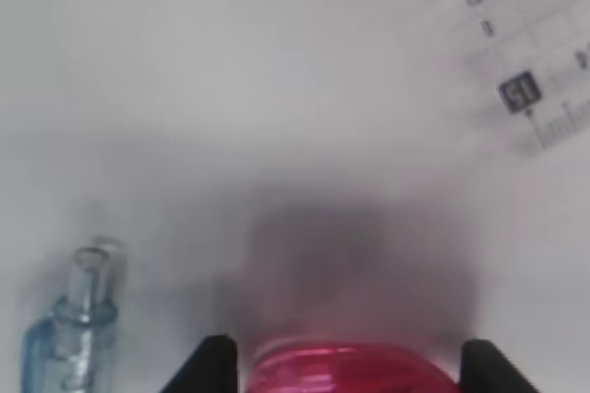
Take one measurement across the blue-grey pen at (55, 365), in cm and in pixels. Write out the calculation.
Actual size ~ 1.5 cm
Edges: (23, 361), (107, 374)
Apparent size = sqrt((107 - 23)**2 + (374 - 361)**2) = 85 px
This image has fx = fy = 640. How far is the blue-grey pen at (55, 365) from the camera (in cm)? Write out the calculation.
Distance = focal length * actual size / apparent size = 640 * 1.5 / 85 = 11.3 cm
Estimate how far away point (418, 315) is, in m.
0.121
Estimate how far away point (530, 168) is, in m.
0.108
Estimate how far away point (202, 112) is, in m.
0.103
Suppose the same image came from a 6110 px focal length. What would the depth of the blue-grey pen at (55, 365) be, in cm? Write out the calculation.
Distance = focal length * actual size / apparent size = 6110 * 1.5 / 85 = 107.8 cm
